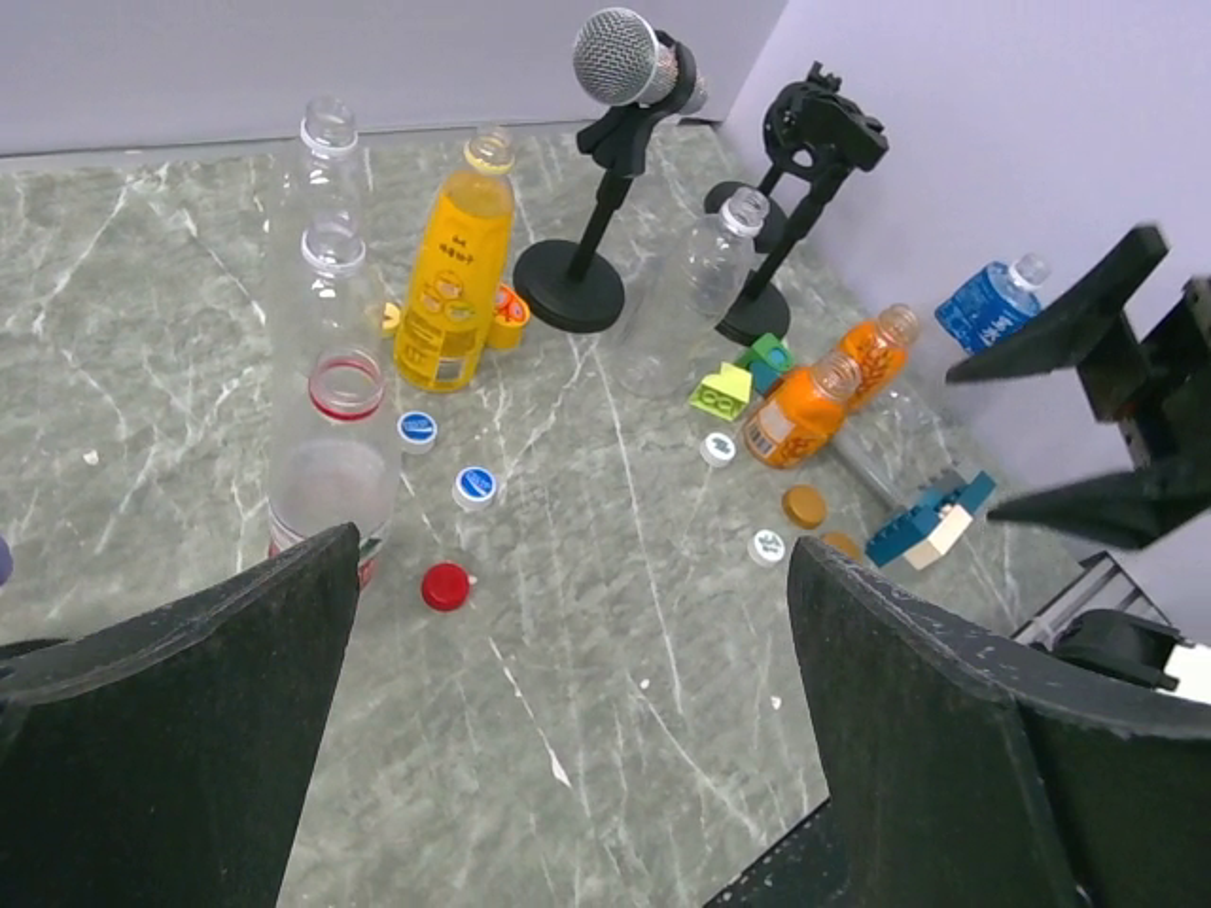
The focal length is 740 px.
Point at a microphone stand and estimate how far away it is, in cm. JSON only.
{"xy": [570, 284], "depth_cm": 69.4}
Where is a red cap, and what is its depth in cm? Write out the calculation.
Position in the image: (447, 585)
Opposite edges: (422, 586), (470, 586)
Size in pixels = 470 - 422 = 48 px
Physical size ~ 3.2 cm
Distance from the camera = focal length * physical size / size in pixels = 740 * 3.2 / 48 = 49.3 cm
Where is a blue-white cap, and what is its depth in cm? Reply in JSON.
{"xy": [419, 426], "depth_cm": 55.5}
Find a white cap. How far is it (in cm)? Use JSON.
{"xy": [716, 449], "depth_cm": 66.1}
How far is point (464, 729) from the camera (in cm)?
46.5
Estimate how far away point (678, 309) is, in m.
0.582
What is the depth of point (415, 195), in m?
0.709
